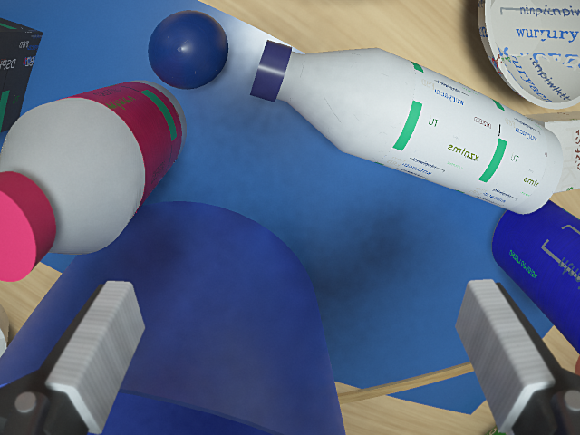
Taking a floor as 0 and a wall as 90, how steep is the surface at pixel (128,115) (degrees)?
90°
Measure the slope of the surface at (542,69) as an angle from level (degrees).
52°
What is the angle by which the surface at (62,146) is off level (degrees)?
60°
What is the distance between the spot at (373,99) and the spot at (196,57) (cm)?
8.6 cm
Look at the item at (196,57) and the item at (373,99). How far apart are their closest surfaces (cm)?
1.7 cm
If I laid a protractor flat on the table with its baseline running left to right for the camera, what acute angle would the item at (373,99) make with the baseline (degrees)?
18°
